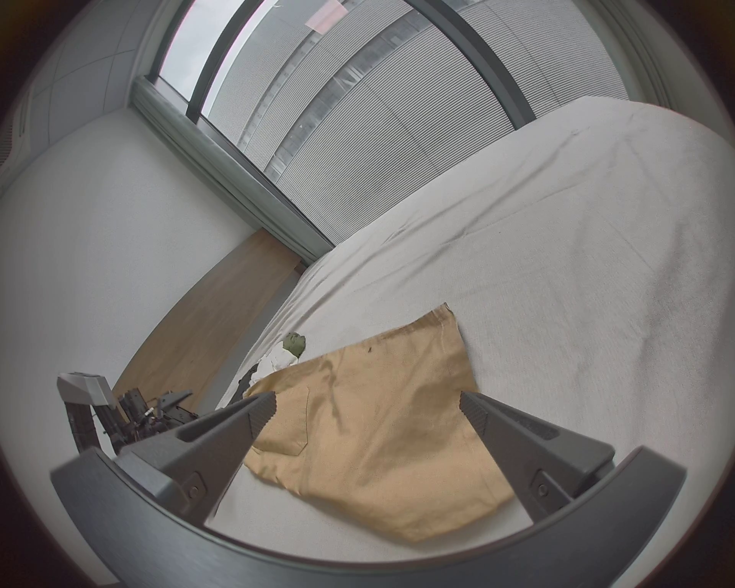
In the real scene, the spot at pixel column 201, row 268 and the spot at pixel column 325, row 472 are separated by one hundred twenty-eight centimetres, point to point.
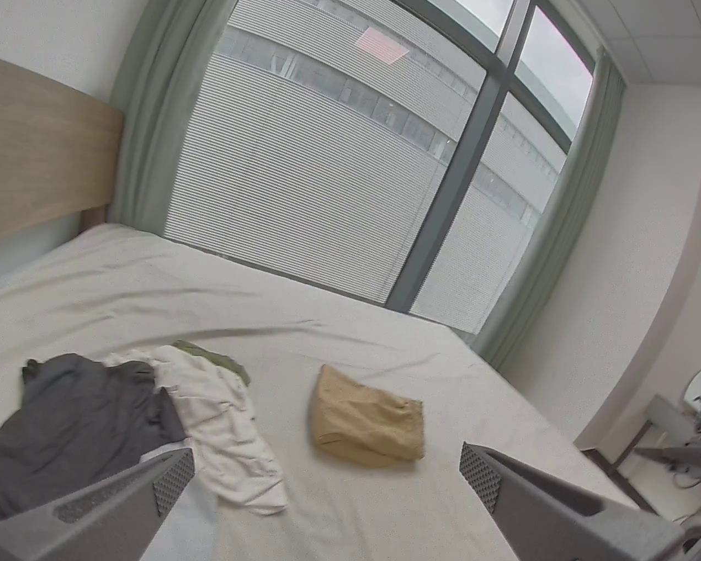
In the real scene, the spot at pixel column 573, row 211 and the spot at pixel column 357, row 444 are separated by two hundred eighteen centimetres, point to point.
